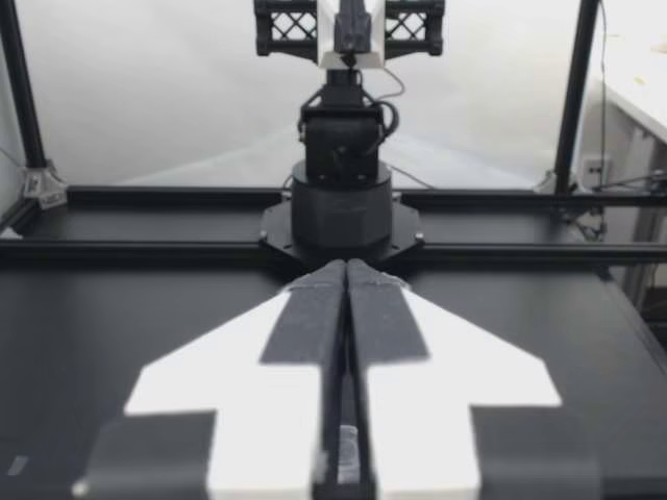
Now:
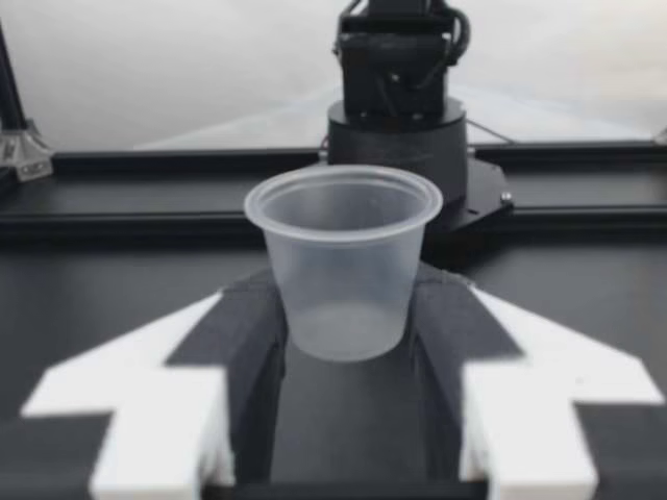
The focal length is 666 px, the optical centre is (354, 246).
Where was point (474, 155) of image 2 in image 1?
[400, 199]
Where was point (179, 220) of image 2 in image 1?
[181, 247]
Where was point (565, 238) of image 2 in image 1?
[458, 266]
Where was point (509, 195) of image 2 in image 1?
[421, 234]
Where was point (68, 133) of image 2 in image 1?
[72, 166]
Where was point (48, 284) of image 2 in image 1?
[88, 295]
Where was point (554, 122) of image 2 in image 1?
[464, 169]
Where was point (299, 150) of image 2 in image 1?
[266, 189]
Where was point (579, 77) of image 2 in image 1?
[483, 136]
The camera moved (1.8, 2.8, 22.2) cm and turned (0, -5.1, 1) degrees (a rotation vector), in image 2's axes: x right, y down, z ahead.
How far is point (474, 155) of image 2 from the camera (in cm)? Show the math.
Match in image 1: (400, 199)
Lens distortion: small
With the camera's turn undone = (400, 199) rotated by (0, 5.1, -1) degrees = (459, 197)
Shift in y = 197 − 155 = 42 px
Pixels from centre = 197 − 246 = -49 px
Depth = (focal length × move down − pixels from centre × move ahead) / shift = (666 × 2.8 − (-49) × 22.2) / 42 = (1864.8 − (-1087.8)) / 42 = 2952.6 / 42 = 70.3 cm
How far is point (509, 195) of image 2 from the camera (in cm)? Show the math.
Match in image 1: (421, 234)
Lens distortion: small
With the camera's turn undone = (421, 234) rotated by (0, 5.1, -1) degrees = (481, 232)
Shift in y = 232 − 195 = 37 px
Pixels from centre = 232 − 246 = -14 px
Depth = (focal length × move down − pixels from centre × move ahead) / shift = (666 × 2.8 − (-14) × 22.2) / 37 = (1864.8 − (-310.8)) / 37 = 2175.6 / 37 = 58.8 cm
